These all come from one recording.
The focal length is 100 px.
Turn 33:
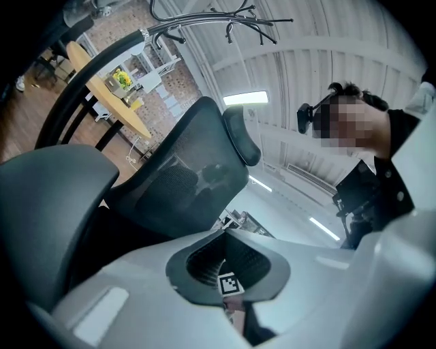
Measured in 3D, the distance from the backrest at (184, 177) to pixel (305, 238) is 4393 millimetres.
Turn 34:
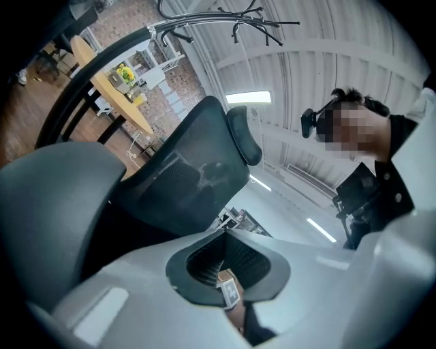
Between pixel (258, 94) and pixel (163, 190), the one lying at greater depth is pixel (258, 94).
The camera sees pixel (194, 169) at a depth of 375 millimetres.
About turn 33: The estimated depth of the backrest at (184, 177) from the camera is 350 millimetres.
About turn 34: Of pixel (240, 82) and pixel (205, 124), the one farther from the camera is pixel (240, 82).
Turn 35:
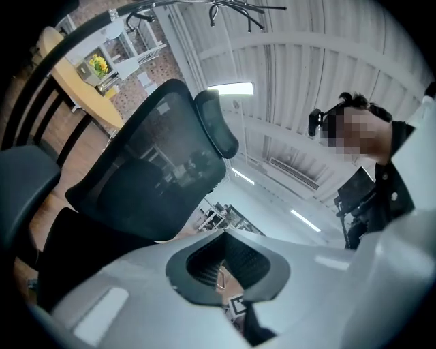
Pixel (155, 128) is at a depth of 255 millimetres.
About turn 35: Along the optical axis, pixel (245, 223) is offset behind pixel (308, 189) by 1570 millimetres.
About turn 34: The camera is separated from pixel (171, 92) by 1829 millimetres.
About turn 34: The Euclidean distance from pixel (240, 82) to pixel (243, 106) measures 2209 millimetres.
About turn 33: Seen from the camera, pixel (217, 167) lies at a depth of 452 millimetres.
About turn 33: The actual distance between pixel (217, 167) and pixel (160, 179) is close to 240 millimetres.
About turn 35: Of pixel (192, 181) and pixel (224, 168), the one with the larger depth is pixel (224, 168).
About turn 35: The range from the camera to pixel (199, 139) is 400 millimetres.
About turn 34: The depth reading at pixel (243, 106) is 405 millimetres.
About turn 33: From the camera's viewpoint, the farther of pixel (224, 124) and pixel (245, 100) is pixel (245, 100).
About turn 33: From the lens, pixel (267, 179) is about 3417 millimetres away.
